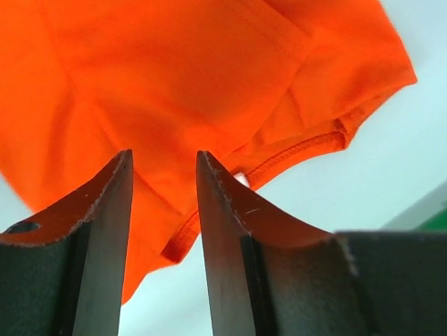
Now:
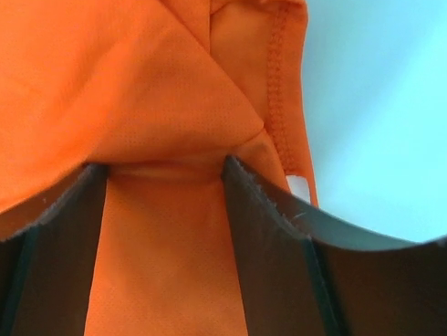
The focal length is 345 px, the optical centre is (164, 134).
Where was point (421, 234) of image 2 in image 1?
[446, 19]
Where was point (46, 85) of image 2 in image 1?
out of view
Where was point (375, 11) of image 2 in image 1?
out of view
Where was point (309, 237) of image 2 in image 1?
on the gripper
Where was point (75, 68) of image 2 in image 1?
out of view
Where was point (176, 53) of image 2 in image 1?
out of view
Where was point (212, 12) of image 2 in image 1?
out of view
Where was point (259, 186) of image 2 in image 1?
on the gripper
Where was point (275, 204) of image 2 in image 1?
on the gripper
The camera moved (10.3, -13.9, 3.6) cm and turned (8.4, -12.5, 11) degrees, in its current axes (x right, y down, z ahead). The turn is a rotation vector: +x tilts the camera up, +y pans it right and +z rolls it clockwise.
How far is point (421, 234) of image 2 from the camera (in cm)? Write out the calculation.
In image 1: (446, 19)
Lens distortion: too large to triangulate
Depth ~ 16.4 cm
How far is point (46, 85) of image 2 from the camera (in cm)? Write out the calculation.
In image 1: out of view, so can't triangulate
Depth ~ 14.9 cm
